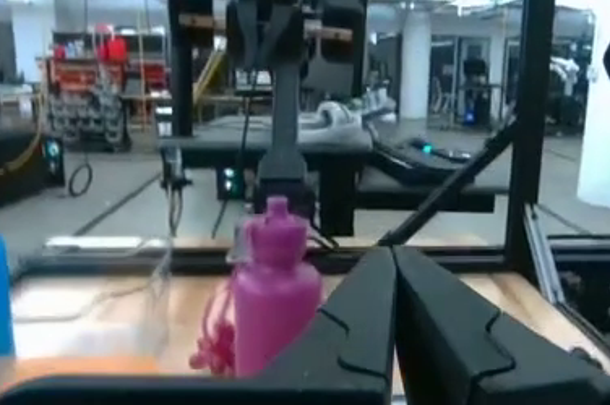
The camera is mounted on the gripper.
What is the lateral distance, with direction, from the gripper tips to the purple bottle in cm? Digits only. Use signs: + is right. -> -6.4
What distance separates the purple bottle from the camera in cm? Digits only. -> 41.8
